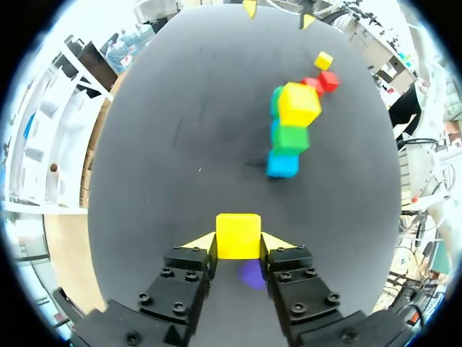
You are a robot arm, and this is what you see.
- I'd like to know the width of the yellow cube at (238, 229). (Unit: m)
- Close to 0.033 m.
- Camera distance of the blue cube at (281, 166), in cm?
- The depth is 17.0 cm.
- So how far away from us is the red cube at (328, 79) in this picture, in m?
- About 0.199 m.
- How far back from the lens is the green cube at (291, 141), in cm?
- Estimated at 14.4 cm.
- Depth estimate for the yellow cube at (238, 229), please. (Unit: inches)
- The yellow cube at (238, 229) sits about 4.3 in away.
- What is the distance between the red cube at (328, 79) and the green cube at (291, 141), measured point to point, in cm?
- Looks like 18.9 cm.
